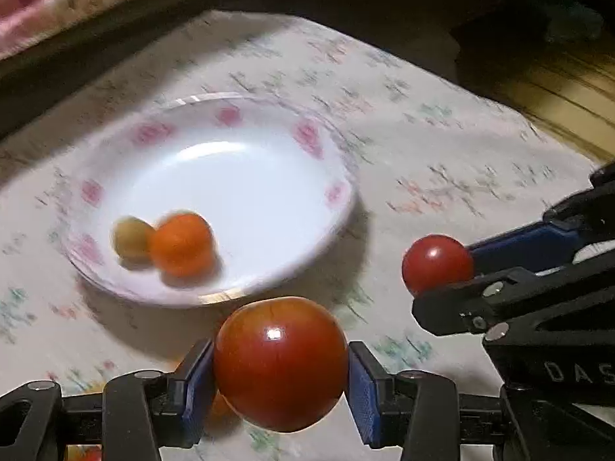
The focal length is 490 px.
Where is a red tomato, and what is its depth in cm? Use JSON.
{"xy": [279, 360], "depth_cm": 12.9}
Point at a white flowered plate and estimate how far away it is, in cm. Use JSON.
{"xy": [261, 167], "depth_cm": 33.2}
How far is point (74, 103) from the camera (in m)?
0.402
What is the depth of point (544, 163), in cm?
32.0
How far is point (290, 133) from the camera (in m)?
0.336
